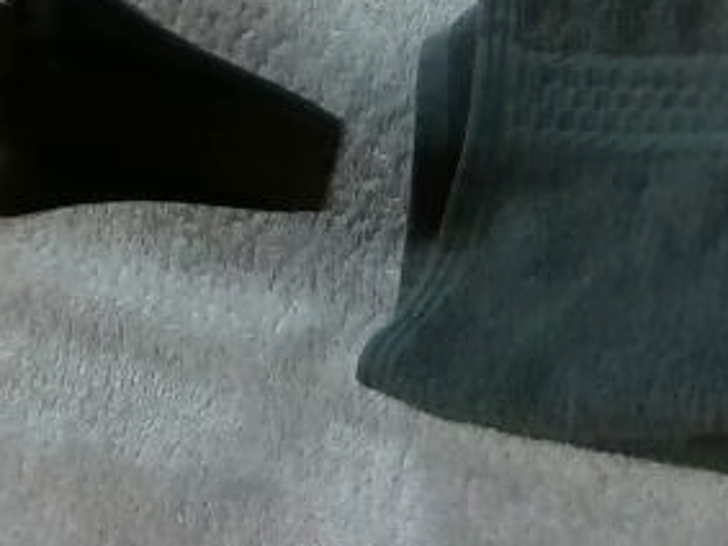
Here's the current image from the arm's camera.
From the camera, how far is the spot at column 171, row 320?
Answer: 46.2 centimeters.
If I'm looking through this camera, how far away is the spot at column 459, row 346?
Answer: 40.2 centimeters.
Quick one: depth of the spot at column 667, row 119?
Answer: 39.1 centimeters.
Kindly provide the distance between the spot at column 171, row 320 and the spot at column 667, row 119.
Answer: 15.9 centimeters.
